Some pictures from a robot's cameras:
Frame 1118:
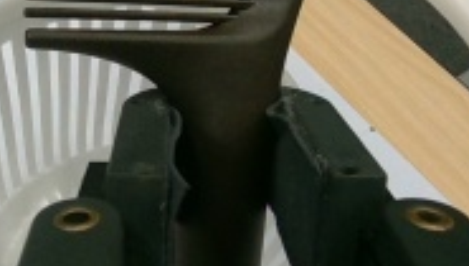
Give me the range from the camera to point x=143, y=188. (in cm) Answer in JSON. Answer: {"estimate_cm": 6.7}
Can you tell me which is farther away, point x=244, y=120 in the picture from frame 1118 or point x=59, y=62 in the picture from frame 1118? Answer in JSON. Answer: {"estimate": "point x=59, y=62 in the picture from frame 1118"}
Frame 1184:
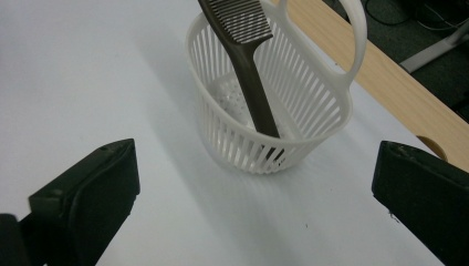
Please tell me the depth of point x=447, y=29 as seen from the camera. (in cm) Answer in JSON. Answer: {"estimate_cm": 131.1}
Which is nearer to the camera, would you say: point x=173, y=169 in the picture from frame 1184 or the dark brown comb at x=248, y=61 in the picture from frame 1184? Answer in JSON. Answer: {"estimate": "dark brown comb at x=248, y=61 in the picture from frame 1184"}
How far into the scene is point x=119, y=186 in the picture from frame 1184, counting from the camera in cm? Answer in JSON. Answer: {"estimate_cm": 7.2}
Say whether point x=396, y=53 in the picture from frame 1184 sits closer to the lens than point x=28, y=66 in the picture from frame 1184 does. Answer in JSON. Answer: {"estimate": false}
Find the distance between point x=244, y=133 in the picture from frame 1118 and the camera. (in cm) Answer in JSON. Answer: {"estimate_cm": 8.5}
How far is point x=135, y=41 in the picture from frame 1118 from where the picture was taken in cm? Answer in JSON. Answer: {"estimate_cm": 7.7}
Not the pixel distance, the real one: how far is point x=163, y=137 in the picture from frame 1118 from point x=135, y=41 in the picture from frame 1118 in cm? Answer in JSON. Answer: {"estimate_cm": 1.4}
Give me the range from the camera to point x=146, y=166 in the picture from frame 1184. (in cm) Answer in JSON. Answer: {"estimate_cm": 23.2}
